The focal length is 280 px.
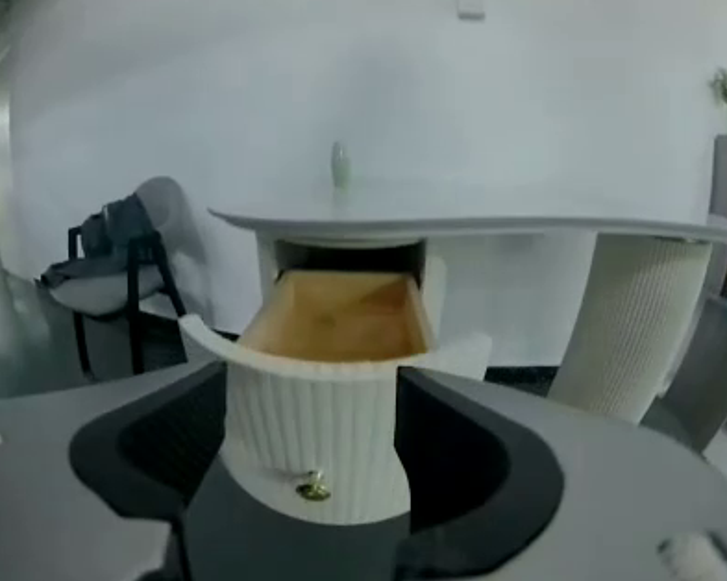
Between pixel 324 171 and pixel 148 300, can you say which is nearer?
pixel 324 171

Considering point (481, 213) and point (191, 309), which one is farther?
point (191, 309)

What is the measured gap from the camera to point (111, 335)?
3.510 ft

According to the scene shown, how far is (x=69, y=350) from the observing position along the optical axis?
35.46 inches

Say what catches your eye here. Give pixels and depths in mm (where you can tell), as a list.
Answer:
- ribbed pedestal (635,319)
- small brass knob (313,487)
- small bottle (339,165): 671 mm

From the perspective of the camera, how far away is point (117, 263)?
0.839 meters

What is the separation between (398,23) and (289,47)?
36.3cm

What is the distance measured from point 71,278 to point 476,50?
1590 mm

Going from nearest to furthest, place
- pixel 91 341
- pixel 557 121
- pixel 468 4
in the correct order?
pixel 468 4 < pixel 557 121 < pixel 91 341

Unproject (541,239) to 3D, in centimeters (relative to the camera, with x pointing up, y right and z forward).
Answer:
(14.5, 59.5, 87.4)

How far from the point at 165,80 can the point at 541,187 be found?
143.1 cm

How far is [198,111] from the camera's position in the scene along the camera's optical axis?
2.498ft

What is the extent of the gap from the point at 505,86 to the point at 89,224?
5.189ft

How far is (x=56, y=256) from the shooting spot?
1148 mm

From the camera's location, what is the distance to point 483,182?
0.819 m

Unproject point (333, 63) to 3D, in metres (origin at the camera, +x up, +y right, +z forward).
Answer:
(0.697, -0.066, 0.683)

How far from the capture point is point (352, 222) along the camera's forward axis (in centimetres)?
29.7

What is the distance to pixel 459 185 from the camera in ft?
2.718
